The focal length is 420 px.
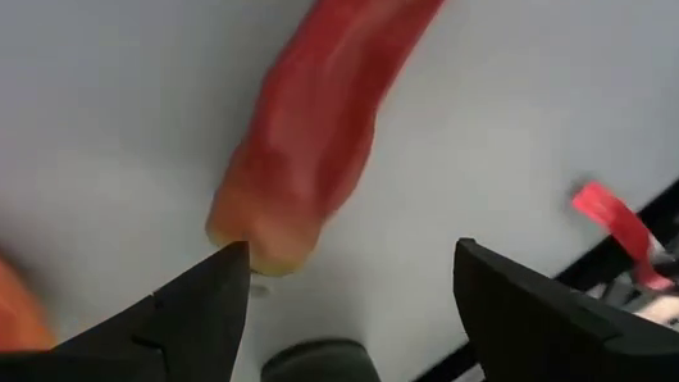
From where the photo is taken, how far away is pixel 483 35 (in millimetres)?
129

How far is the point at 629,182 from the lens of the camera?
18.1 cm

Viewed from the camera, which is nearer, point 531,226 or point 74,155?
point 74,155

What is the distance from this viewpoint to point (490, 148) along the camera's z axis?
15.7cm

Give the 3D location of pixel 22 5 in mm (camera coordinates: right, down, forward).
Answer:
(-82, -48, 103)

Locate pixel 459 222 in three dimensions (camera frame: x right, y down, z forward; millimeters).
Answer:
(50, 13, 178)

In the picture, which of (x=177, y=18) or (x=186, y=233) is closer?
(x=177, y=18)

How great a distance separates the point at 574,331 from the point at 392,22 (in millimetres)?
86

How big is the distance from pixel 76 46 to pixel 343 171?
0.278 feet

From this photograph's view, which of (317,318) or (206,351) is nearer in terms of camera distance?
(206,351)

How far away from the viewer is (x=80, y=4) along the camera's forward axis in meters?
0.10

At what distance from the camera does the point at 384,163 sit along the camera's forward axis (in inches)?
6.04

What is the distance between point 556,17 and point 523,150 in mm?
49

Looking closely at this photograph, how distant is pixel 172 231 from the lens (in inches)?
6.43

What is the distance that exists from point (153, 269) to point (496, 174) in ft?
0.48

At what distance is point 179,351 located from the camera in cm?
6.3

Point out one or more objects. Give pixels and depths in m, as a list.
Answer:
- chilli (313, 117): 0.121 m

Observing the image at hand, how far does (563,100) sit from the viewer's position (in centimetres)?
14.9
